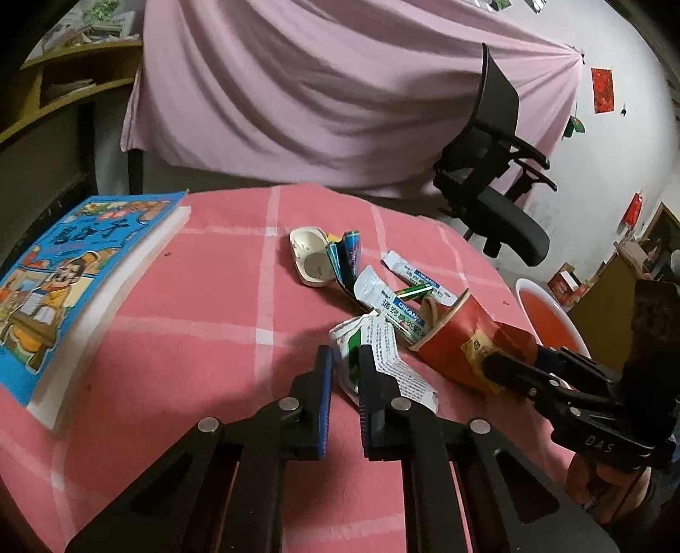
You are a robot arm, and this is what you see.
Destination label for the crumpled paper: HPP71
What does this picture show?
A black gripper reaches over a cloth-covered table with crumpled paper, torn wrappers and a colourful book on it, with a black chair and a hanging pink sheet behind.

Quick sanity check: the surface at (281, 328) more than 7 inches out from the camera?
Nope

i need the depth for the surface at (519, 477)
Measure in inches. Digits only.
1.7

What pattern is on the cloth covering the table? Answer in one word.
Checked

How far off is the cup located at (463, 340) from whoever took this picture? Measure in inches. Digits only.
5.9

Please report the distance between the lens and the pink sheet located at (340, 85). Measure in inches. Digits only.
26.4

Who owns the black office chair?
Can't tell from the photo.

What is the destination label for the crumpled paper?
The destination label is HPP71.

